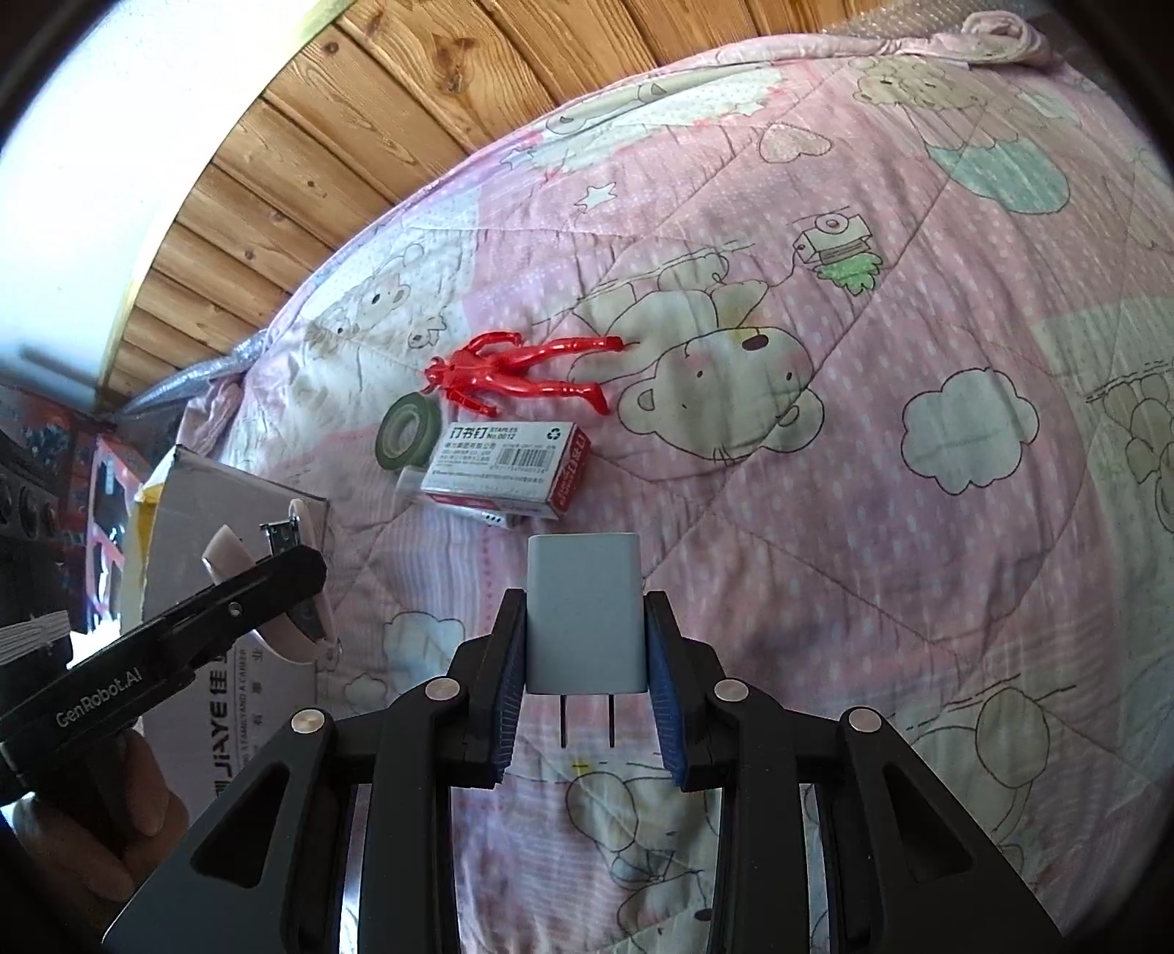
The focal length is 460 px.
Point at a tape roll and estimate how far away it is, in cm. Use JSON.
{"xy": [409, 432], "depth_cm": 24.6}
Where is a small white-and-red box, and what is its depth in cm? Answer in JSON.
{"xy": [523, 468], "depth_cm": 17.7}
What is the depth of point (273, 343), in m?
0.44
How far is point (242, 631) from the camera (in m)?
0.11
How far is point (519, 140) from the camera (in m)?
0.28
